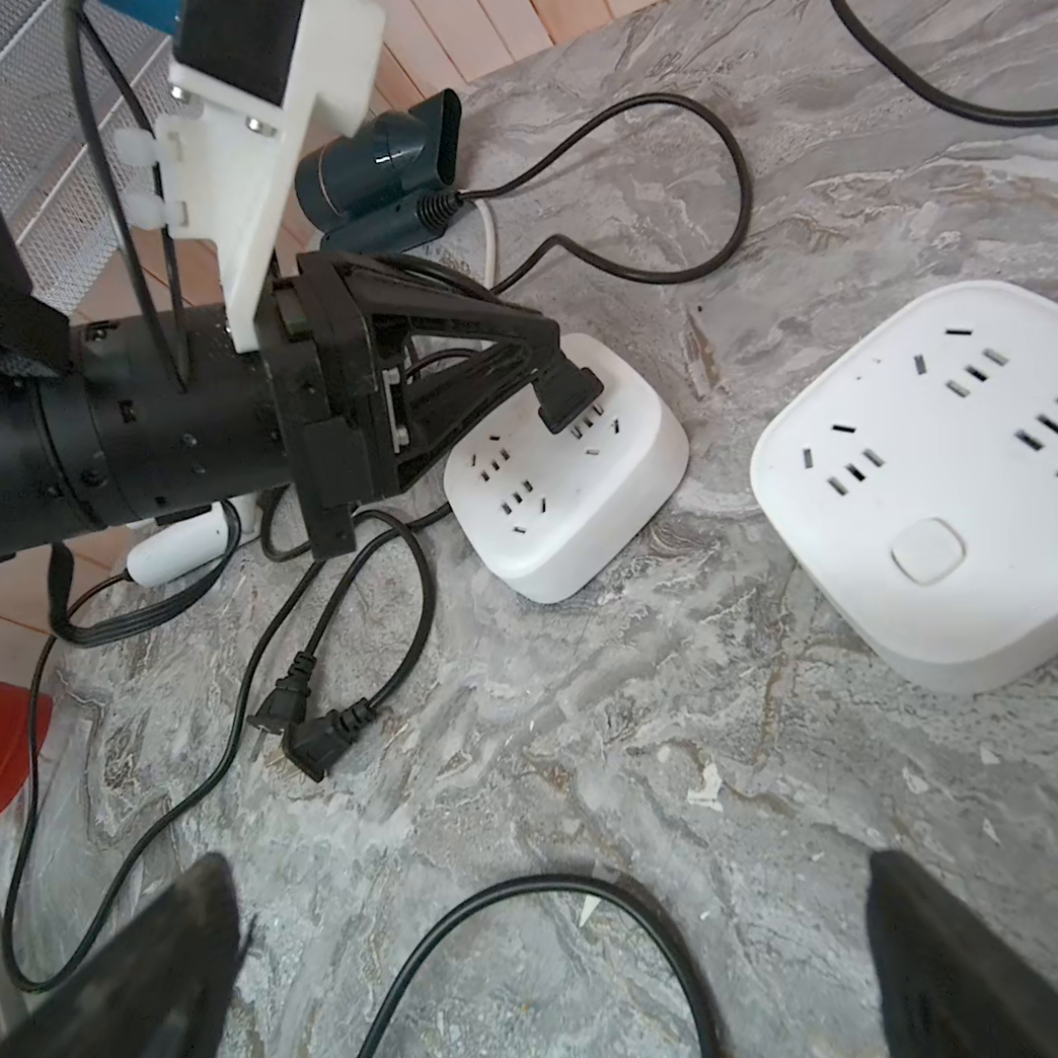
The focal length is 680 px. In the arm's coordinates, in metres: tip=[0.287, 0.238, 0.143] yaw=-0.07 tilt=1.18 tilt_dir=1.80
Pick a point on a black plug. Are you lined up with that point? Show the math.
Black plug: pixel (571, 405)
Where the gripper would land if it went straight down: (838, 962)
Error right in the image ≈ -0.051 m
Error up in the image ≈ 0.175 m
Image right, in the arm's axes = (cos(yaw), sin(yaw)) = (cos(-0.07), sin(-0.07)) = (0.998, -0.070)
Image up, in the arm's axes = (-sin(yaw), cos(yaw)) = (0.070, 0.998)
Move = error right × image right + error up × image up = -0.051 × (0.998, -0.070) + 0.175 × (0.070, 0.998) = (-0.039, 0.178) m
New position = tip + move = (0.287, 0.238) + (-0.039, 0.178) = (0.248, 0.416) m
Distance to move = √((-0.039)² + 0.178²) = 0.182 m
Lined up (within 0.02 m)? 0.182 ≥ 0.02, so no
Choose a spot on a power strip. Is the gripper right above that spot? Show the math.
Power strip: pixel (571, 536)
Where the gripper would land if it went straight down: (838, 962)
Error right in the image ≈ -0.062 m
Error up in the image ≈ 0.130 m
Image right, in the arm's axes = (cos(yaw), sin(yaw)) = (cos(-0.07), sin(-0.07)) = (0.998, -0.070)
Image up, in the arm's axes = (-sin(yaw), cos(yaw)) = (0.070, 0.998)
Move = error right × image right + error up × image up = -0.062 × (0.998, -0.070) + 0.130 × (0.070, 0.998) = (-0.053, 0.134) m
New position = tip + move = (0.287, 0.238) + (-0.053, 0.134) = (0.234, 0.372) m
Distance to move = √((-0.053)² + 0.134²) = 0.144 m
Lined up (within 0.02 m)? 0.144 ≥ 0.02, so no
